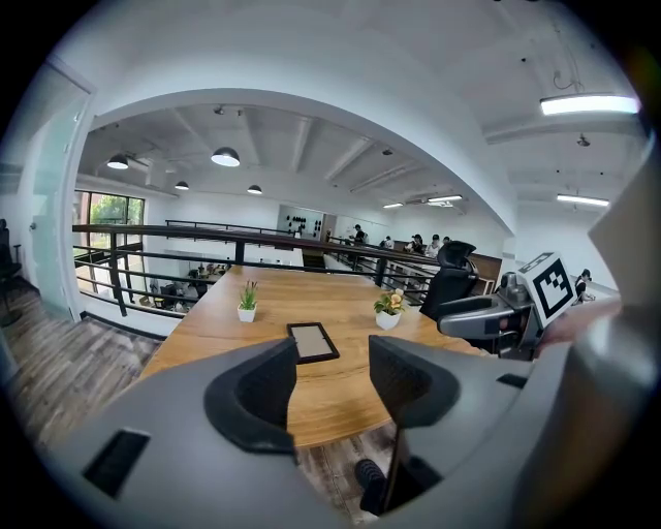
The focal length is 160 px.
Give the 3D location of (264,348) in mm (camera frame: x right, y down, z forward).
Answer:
(-36, 47, 74)

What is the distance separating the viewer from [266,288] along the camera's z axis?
0.706m

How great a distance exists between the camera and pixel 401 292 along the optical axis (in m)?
0.538

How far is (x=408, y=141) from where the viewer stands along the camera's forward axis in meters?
1.237

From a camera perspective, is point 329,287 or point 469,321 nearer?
point 469,321

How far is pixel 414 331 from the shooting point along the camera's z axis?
543 millimetres

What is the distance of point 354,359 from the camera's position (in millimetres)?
368

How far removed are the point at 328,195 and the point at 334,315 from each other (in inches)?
221.64

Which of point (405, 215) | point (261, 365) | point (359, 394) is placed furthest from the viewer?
point (405, 215)

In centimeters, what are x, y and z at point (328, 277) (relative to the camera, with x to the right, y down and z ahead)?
(-1.5, 10.6, 108.3)

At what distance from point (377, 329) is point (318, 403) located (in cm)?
35.3

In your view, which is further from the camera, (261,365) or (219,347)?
(219,347)

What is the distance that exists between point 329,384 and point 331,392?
0.059 feet

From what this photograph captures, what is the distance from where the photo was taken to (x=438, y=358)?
0.048 meters

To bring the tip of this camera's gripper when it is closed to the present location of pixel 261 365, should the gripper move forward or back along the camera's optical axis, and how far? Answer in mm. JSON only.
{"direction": "back", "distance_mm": 50}

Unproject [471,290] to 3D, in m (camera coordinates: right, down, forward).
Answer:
(0.870, 0.178, 0.766)

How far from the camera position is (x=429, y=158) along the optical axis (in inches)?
55.66

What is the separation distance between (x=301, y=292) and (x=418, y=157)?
1.933 m

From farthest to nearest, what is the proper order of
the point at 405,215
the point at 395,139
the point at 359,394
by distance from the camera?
the point at 405,215, the point at 395,139, the point at 359,394

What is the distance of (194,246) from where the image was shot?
4.545 metres

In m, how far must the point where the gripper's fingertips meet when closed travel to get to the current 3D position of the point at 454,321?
0.154

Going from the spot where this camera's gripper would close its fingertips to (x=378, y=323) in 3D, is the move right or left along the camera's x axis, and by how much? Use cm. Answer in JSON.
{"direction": "right", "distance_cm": 17.0}

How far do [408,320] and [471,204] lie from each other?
18.255ft

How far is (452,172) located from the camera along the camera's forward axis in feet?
4.911

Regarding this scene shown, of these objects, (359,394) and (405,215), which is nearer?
(359,394)

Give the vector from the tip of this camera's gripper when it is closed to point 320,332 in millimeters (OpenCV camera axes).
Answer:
(-40, 160, 341)

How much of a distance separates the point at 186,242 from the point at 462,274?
23.133 ft
